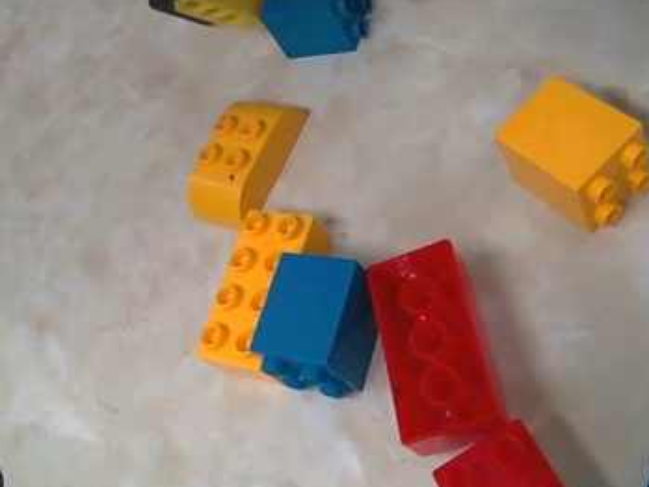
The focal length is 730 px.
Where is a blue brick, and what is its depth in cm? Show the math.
Pixel: (313, 13)
Edges: (261, 15), (370, 3)
Size in the image = √((370 - 261)² + (15 - 3)²) = 110 px
Actual size ≈ 5.3 cm
Depth = focal length × actual size / size in the image = 730 × 5.3 / 110 = 35.2 cm
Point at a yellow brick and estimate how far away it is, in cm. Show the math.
Pixel: (573, 149)
Edges: (519, 110), (637, 194)
Size in the image = √((637 - 519)² + (194 - 110)²) = 145 px
Actual size ≈ 4.9 cm
Depth = focal length × actual size / size in the image = 730 × 4.9 / 145 = 24.7 cm
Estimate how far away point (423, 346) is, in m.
0.239
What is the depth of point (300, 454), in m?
0.260
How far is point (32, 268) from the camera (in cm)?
37.1
